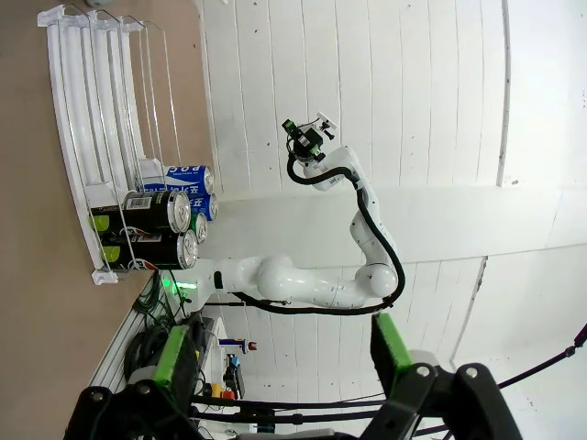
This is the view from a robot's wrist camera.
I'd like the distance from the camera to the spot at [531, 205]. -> about 2.08 m
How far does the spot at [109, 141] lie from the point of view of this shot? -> about 0.45 m
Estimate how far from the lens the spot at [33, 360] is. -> about 0.27 m
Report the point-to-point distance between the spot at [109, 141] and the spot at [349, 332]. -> about 2.50 m
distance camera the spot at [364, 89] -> about 1.82 m
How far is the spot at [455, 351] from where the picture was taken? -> about 2.78 m
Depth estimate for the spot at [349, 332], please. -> about 2.60 m
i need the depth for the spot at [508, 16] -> about 1.56 m
